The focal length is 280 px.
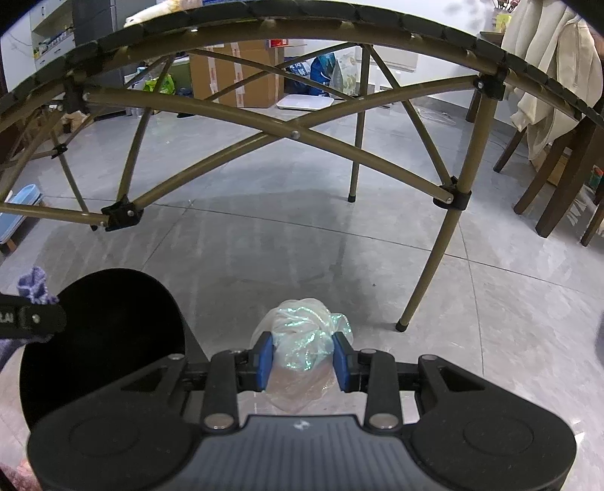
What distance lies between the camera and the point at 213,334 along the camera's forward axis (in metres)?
0.513

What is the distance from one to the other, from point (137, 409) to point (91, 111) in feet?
9.130

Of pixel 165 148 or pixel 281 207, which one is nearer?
pixel 281 207

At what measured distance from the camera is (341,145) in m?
0.232

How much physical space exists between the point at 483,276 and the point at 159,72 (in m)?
2.278

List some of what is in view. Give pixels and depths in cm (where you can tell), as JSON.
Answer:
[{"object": "crumpled clear plastic bag", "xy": [306, 332]}, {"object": "bin", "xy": [113, 325], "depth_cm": 30.4}]

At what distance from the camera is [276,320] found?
0.142m

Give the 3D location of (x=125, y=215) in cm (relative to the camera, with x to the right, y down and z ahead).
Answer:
(-19.6, -6.3, 25.9)

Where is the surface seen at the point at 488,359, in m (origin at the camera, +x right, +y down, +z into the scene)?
(0.389, 0.183, 0.477)

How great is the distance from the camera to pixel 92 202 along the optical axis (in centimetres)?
82.1

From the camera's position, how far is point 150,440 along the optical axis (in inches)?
1.74

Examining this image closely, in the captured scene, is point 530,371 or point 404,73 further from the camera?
point 404,73

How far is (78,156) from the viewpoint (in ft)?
3.822

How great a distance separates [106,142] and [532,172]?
8.263ft

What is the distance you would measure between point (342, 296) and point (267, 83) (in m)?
1.349

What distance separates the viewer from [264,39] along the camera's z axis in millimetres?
159

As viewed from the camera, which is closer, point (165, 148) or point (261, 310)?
point (261, 310)

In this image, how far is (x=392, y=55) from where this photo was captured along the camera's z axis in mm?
1427
